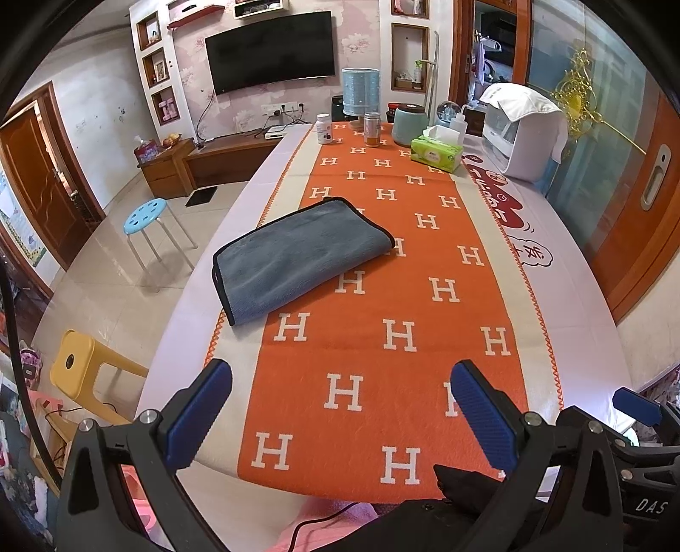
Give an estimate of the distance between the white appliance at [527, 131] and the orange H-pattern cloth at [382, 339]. 27.3 in
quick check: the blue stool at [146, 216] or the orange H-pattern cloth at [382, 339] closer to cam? The orange H-pattern cloth
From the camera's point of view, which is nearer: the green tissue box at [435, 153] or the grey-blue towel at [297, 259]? The grey-blue towel
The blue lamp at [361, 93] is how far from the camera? 28.0 in
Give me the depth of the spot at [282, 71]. 61.0 in
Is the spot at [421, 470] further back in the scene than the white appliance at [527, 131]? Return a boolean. False
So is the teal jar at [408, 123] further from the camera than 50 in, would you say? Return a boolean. False
